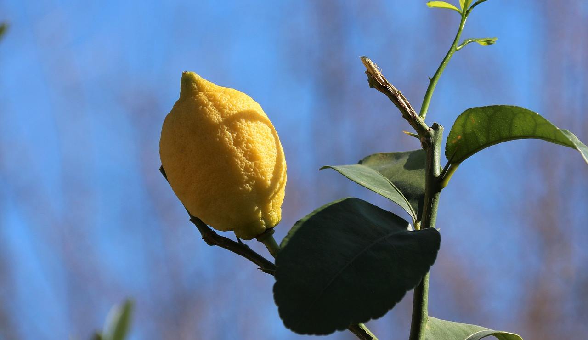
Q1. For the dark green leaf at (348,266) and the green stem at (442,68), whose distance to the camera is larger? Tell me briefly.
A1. The green stem is further away.

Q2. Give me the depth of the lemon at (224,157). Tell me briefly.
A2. I'd say 17.2 in.

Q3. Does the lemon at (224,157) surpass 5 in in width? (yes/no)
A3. No

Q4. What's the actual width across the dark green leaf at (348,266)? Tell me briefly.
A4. About 2.2 in, judging by the image.

